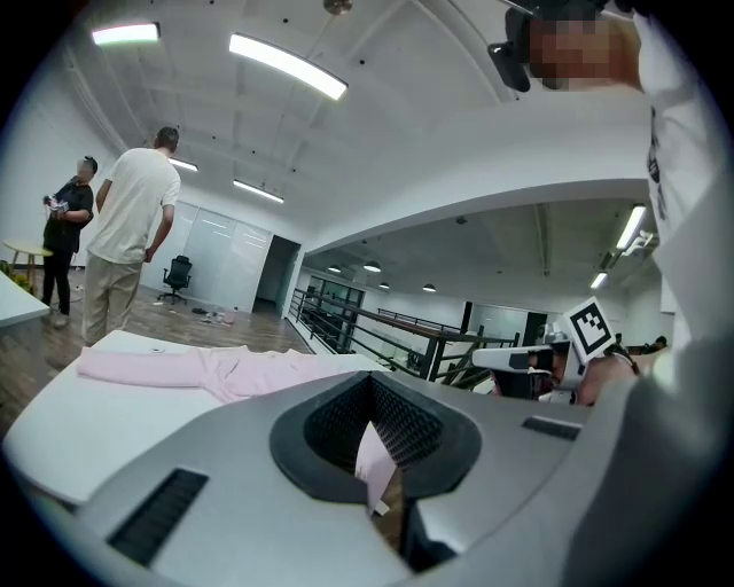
* **the point at (466, 209) depth from viewpoint:** 4.6 ft
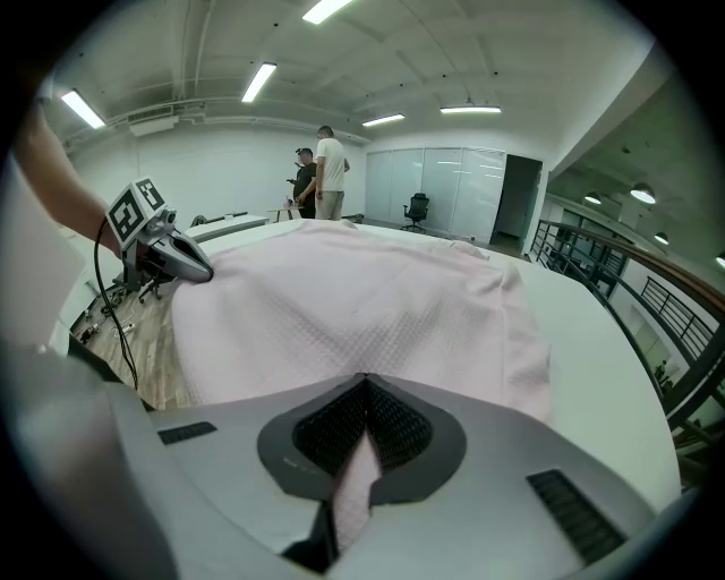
* **the point at (381, 184) depth from viewpoint:** 17.6 ft
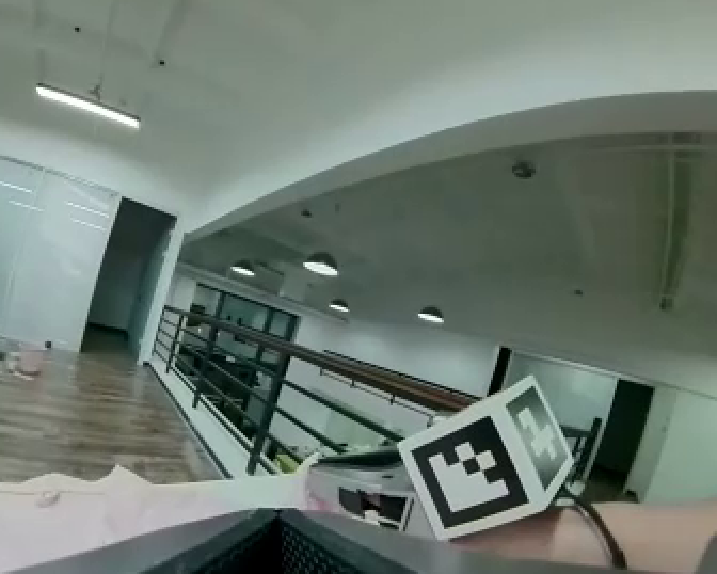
* **the point at (176, 235) depth from viewpoint:** 14.5 ft
